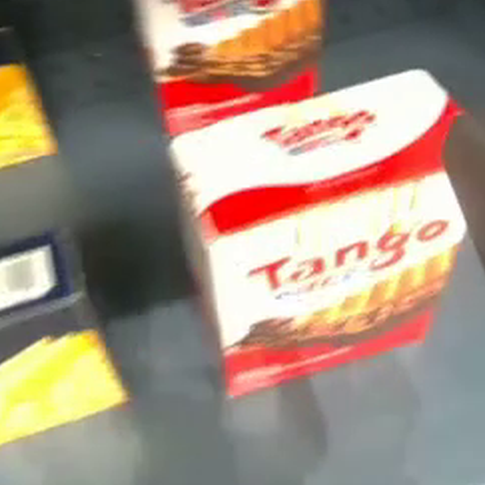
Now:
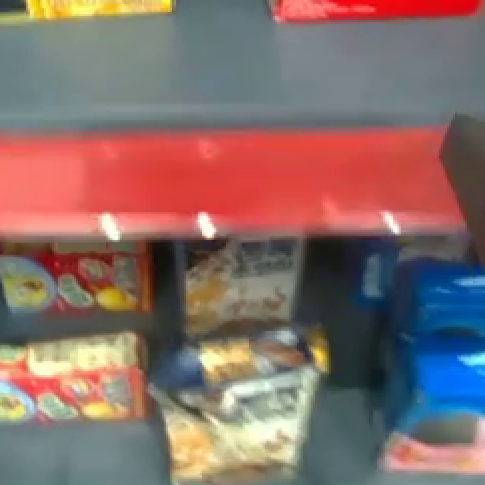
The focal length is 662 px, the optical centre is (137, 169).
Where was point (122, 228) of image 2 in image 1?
out of view
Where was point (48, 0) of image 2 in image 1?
[0, 439]
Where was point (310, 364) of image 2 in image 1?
out of view
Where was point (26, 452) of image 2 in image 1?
out of view
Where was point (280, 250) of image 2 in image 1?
hidden
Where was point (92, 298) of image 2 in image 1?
hidden
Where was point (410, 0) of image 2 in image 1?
[353, 353]
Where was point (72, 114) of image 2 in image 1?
out of view
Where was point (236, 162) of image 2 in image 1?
out of view
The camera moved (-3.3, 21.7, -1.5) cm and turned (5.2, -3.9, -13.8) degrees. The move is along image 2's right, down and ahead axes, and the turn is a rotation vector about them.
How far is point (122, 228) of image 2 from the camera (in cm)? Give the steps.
Same point in image 1: out of view, so can't triangulate
Depth ≈ 27.5 cm
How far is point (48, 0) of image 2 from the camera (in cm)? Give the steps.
Same point in image 1: (0, 439)
Lens distortion: small
Without the rotation = (0, 439) rotated by (-5.2, 3.9, 13.8) degrees = (-27, 470)
Disparity in y = 470 − 0 = 470 px
Pixels from centre = 470 − 169 = 301 px
Depth = (focal length × move down − pixels from centre × move ahead) ÷ disparity = (662 × 21.7 − 301 × (-1.5)) ÷ 470 = (14365.4 − (-451.5)) ÷ 470 = 14816.9 ÷ 470 = 31.5 cm
